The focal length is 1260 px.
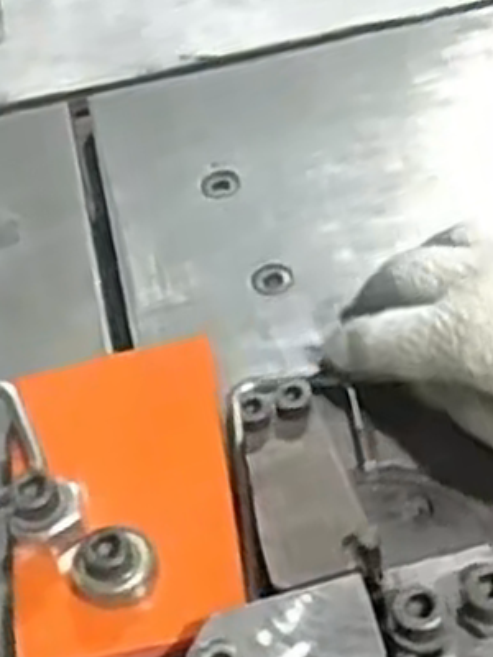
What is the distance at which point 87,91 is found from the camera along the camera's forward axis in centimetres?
62.0

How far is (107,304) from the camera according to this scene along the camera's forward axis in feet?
1.724

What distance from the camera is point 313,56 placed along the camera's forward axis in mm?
625

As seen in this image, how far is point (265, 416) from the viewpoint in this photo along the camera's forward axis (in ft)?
1.462

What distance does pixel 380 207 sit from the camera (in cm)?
54.9

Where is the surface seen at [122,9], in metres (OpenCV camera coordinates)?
(-0.063, -0.165, 0.661)

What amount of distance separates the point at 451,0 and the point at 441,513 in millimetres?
308

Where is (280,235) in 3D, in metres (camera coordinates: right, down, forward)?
(0.015, -0.040, 0.543)

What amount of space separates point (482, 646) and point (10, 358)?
9.11 inches

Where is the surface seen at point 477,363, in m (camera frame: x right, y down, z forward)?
(0.074, 0.011, 0.398)

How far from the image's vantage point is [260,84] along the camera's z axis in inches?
24.18

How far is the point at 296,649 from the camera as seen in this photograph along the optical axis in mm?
382

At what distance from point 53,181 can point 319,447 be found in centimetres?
21.2

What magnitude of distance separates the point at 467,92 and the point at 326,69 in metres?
0.072

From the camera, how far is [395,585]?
1.282 ft

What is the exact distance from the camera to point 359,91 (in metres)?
0.606
